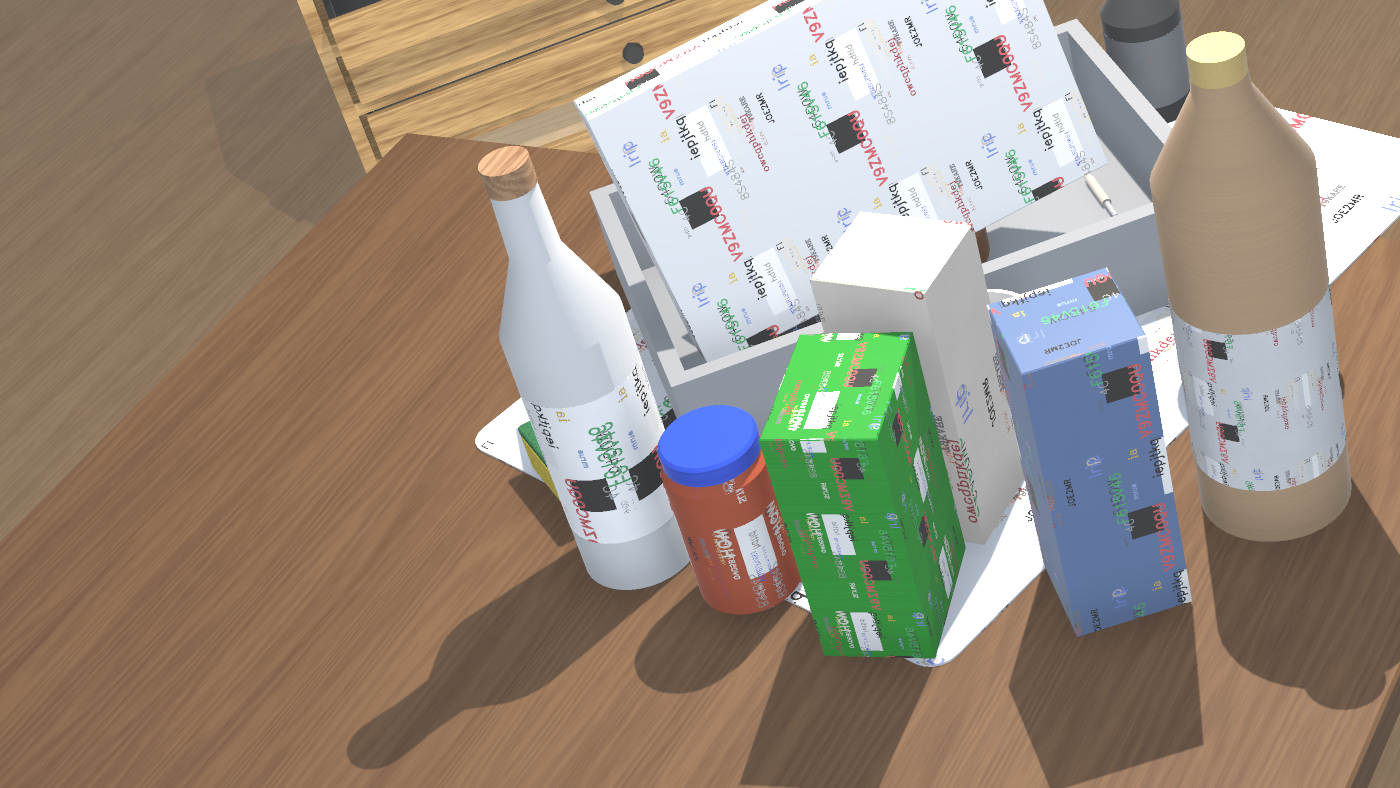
1. What's the distance to the spot at (660, 326) from the camera position?
1.57 m
2. distance camera the box at pixel (830, 142)
1.52 m
3. Report the point-to-point distance between the box at pixel (830, 142) and the plug at pixel (1100, 193).
0.26 m
4. Need depth of the bottle at pixel (1250, 304) from the camera.
1.28 m
